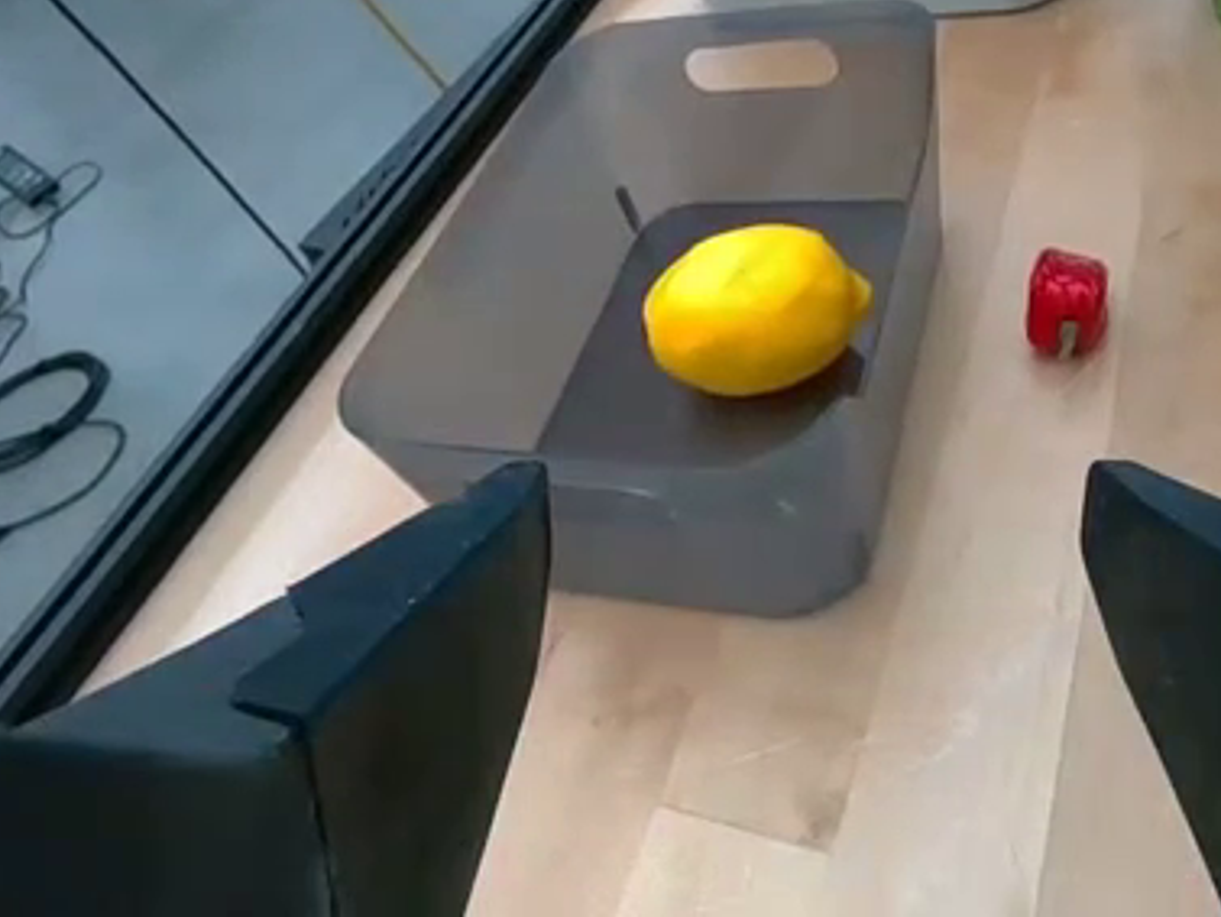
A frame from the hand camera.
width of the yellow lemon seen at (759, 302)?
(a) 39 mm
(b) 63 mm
(b) 63 mm
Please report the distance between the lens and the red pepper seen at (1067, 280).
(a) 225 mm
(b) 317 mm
(b) 317 mm
